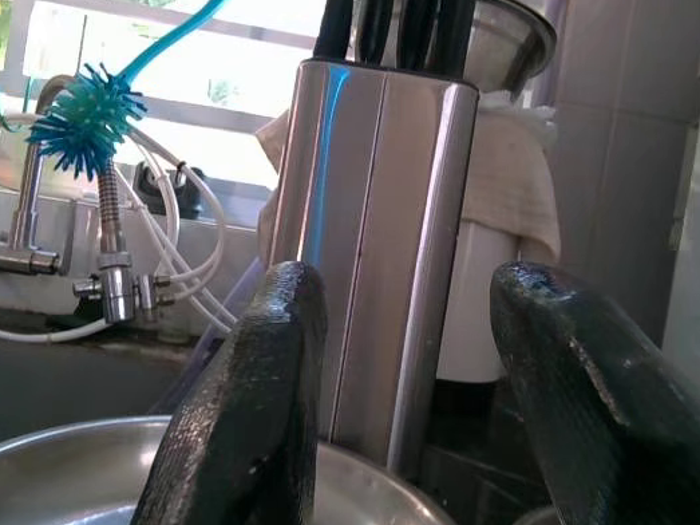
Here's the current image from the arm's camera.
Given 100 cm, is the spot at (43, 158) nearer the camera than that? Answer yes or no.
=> Yes
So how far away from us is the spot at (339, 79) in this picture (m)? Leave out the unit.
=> 0.301
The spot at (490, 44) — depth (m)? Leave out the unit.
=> 0.452
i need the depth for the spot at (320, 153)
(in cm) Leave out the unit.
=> 30.3
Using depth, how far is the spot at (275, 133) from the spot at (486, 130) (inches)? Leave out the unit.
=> 7.4
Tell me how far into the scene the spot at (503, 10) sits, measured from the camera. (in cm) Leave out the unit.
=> 43.8
